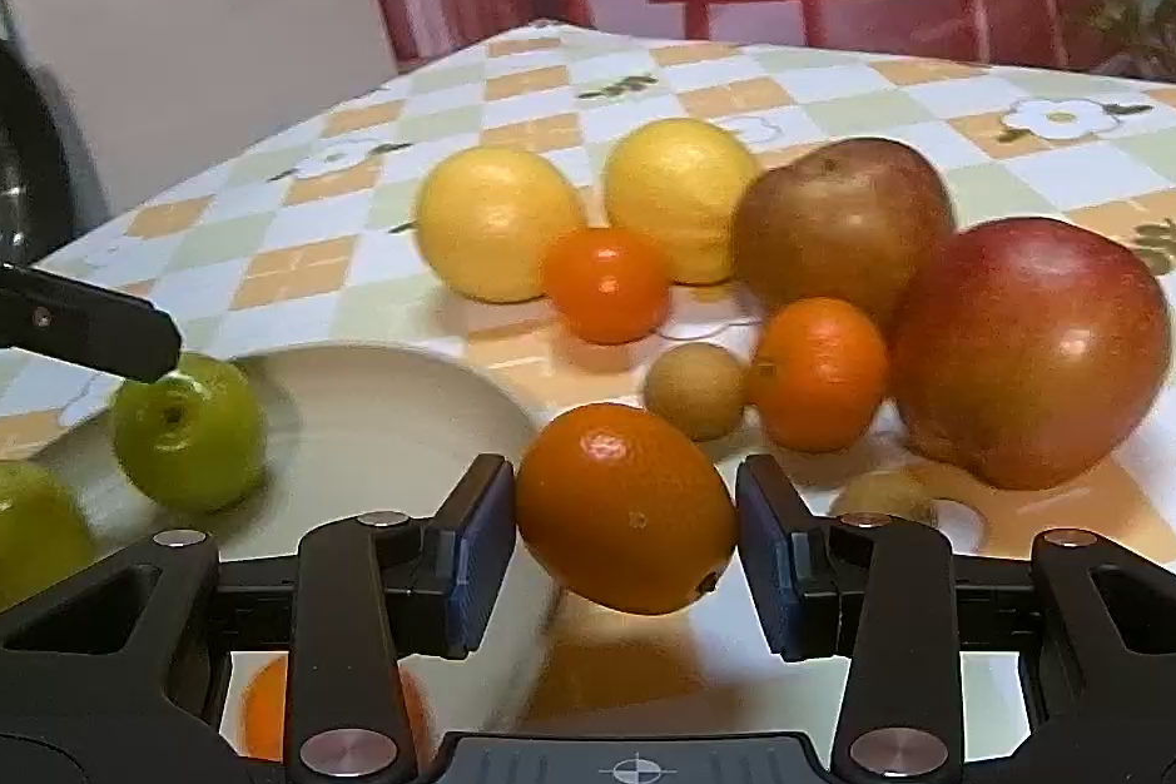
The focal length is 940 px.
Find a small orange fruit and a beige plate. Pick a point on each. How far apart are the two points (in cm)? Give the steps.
Small orange fruit: at (623, 511), depth ≈ 13.6 cm
Beige plate: at (366, 426), depth ≈ 26.1 cm
Difference in the image plane ≈ 7.6 cm
Depth difference = 26.1 - 13.6 = 12.5 cm
Total distance = sqrt(difference in the image plane^2 + depth difference^2) = sqrt(7.6^2 + 12.5^2) = 14.6 cm
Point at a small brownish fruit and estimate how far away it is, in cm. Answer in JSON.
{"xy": [853, 217], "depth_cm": 23.9}
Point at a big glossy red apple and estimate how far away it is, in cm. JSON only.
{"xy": [1033, 331], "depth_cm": 18.0}
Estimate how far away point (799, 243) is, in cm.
24.4
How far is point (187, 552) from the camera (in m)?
0.09
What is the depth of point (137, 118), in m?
1.26
